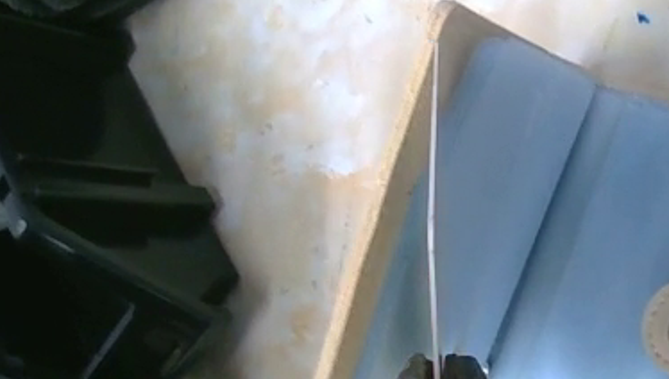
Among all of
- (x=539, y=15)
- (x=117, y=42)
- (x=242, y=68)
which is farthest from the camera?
(x=117, y=42)

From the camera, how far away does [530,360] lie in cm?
19.0

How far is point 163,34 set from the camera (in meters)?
0.336

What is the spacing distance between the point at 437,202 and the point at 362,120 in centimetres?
10.2

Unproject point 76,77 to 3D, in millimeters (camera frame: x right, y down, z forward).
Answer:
(-97, -42, 324)

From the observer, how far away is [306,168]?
0.900ft

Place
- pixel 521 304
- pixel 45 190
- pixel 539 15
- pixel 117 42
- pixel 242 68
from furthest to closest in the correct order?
pixel 117 42 → pixel 242 68 → pixel 45 190 → pixel 539 15 → pixel 521 304

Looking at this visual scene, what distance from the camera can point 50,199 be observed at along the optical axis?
0.855 ft

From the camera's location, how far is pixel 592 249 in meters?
0.188

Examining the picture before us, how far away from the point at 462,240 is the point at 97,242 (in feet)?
0.462

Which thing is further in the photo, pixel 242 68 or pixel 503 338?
pixel 242 68

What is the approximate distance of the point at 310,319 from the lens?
26.9 cm

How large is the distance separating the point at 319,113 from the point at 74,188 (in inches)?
3.27

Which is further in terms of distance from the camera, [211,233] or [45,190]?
[211,233]

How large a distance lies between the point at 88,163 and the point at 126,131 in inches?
1.41

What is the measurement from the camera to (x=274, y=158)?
0.286 meters

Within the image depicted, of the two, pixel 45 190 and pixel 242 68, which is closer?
pixel 45 190

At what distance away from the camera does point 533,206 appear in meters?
0.180

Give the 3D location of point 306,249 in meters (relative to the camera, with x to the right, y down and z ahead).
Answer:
(-0.009, 0.021, 0.272)

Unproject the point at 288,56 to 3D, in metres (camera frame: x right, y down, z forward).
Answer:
(-0.014, -0.046, 0.284)

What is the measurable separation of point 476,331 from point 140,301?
0.124 m

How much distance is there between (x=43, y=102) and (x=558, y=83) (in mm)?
198

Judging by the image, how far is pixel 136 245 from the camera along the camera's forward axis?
0.899 feet
